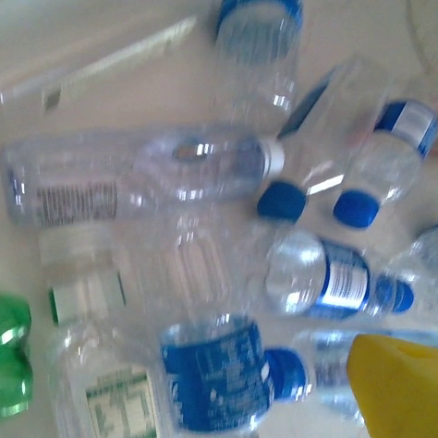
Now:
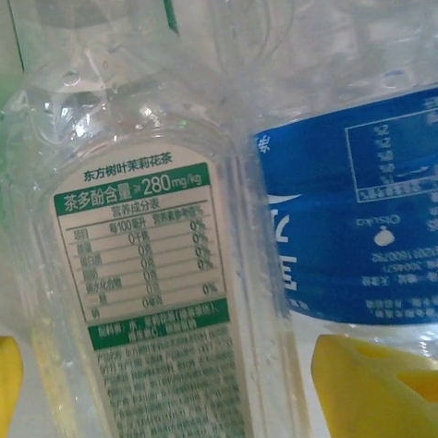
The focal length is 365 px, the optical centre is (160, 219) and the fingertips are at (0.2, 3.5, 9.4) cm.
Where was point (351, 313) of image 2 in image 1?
[205, 426]
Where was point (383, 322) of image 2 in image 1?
[218, 430]
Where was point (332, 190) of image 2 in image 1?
[193, 375]
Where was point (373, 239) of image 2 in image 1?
[209, 395]
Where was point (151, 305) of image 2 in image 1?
[126, 435]
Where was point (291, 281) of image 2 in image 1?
[181, 413]
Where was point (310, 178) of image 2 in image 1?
[184, 368]
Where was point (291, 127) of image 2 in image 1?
[175, 349]
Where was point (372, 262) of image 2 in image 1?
[210, 404]
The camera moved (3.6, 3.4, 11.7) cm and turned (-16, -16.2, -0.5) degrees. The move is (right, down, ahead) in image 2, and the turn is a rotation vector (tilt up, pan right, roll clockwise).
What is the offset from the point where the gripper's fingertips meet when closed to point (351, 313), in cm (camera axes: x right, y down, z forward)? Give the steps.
In image 1: (205, 426)
Lens distortion: small
Corrected for the turn = (205, 426) rotated by (16, 16.2, 0.5) degrees = (304, 317)
Parallax in x = 304 - 351 = -47 px
Pixels from centre = 304 - 160 = 144 px
Depth = (focal length * move right - pixels from centre * move ahead) / parallax = (365 * 3.6 - 144 * 11.7) / (-47) = (1314 - 1684.8) / (-47) = -370.8 / (-47) = 7.9 cm
Right of the camera = (x - centre x) * depth / focal length = (351 - 160) * 7.9 / 365 = 4.1 cm
Down from the camera = (y - centre y) * depth / focal length = (313 - 219) * 7.9 / 365 = 2.0 cm
From the fingertips = (right, down, depth) - fingertips = (4.1, 2.0, 7.9) - (0.2, 3.5, 9.4) = (3.9, -1.5, -1.5) cm
Between the fingers? no
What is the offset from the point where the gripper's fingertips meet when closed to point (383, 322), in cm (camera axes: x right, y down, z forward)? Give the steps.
In image 1: (218, 430)
Lens distortion: small
Corrected for the turn = (218, 430) rotated by (16, 16.2, 0.5) degrees = (317, 322)
Parallax in x = 317 - 383 = -66 px
Pixels from centre = 317 - 160 = 157 px
Depth = (focal length * move right - pixels from centre * move ahead) / parallax = (365 * 3.6 - 157 * 11.7) / (-66) = (1314 - 1836.9) / (-66) = -522.9 / (-66) = 7.9 cm
Right of the camera = (x - centre x) * depth / focal length = (383 - 160) * 7.9 / 365 = 4.8 cm
Down from the camera = (y - centre y) * depth / focal length = (322 - 219) * 7.9 / 365 = 2.2 cm
From the fingertips = (right, down, depth) - fingertips = (4.8, 2.2, 7.9) - (0.2, 3.5, 9.4) = (4.6, -1.3, -1.5) cm
Between the fingers? maybe
